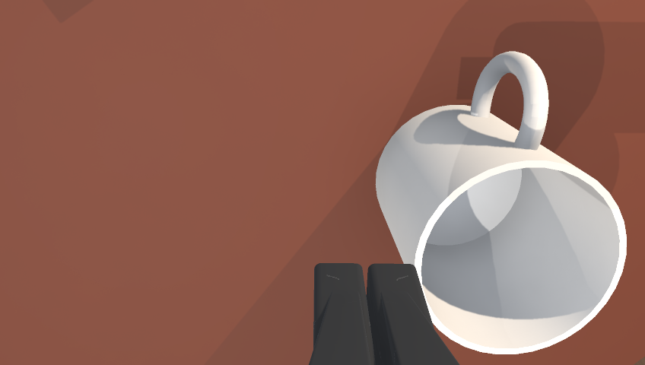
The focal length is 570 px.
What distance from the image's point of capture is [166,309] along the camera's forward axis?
1.189 ft

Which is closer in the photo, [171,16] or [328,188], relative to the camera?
[171,16]

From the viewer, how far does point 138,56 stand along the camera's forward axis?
0.311m

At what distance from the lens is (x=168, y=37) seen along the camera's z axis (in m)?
0.309

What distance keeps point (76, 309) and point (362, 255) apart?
18.2 cm

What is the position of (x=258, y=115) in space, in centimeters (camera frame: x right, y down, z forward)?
(-3.6, -3.8, 32.5)

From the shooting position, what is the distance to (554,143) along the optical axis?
34.1 cm

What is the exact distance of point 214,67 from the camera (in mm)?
315

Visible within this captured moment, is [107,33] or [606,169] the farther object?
[606,169]

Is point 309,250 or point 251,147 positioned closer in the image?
point 251,147

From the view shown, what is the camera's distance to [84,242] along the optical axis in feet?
1.129

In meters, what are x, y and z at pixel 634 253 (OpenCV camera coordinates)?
(0.201, 0.046, 0.368)

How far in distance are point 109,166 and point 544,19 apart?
25.9 cm

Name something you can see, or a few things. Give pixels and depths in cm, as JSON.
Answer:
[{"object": "mug", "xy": [506, 228], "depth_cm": 34.2}]

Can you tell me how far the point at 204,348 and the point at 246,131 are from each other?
148 mm

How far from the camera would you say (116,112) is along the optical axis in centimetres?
32.0

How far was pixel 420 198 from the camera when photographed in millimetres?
249

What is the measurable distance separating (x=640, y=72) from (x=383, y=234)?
17.5 cm
